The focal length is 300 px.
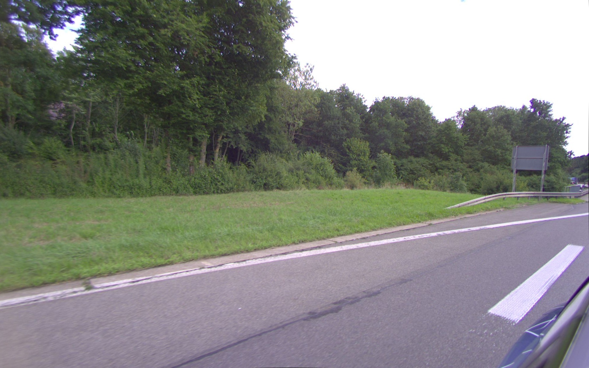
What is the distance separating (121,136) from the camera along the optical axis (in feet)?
117

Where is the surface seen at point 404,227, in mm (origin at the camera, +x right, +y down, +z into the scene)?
(3550, 1413, 9520)

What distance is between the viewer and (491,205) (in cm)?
1612

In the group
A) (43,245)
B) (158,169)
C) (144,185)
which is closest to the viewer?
(43,245)

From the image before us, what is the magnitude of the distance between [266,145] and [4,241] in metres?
36.0

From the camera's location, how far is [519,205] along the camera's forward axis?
18.1m

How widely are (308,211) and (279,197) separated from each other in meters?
3.78

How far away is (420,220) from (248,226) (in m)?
6.31

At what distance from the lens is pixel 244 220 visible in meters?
9.09

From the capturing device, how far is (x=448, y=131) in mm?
51222

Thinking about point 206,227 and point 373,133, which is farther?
point 373,133

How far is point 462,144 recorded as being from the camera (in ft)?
172

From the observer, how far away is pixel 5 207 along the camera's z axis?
8998 millimetres

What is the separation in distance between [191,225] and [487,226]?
9.15m

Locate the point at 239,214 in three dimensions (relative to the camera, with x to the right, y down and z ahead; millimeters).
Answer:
(-1667, 1085, 10016)

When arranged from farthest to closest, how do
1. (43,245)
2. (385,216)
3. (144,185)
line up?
(144,185) → (385,216) → (43,245)

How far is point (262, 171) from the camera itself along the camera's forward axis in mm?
18196

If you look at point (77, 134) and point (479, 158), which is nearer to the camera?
point (77, 134)

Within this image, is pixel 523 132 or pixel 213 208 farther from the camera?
pixel 523 132

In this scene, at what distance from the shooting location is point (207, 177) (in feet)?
52.1

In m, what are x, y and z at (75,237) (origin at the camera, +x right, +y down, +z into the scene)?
(-4.48, 1.14, 6.34)

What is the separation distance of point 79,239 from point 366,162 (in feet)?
151

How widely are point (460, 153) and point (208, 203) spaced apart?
53119 mm
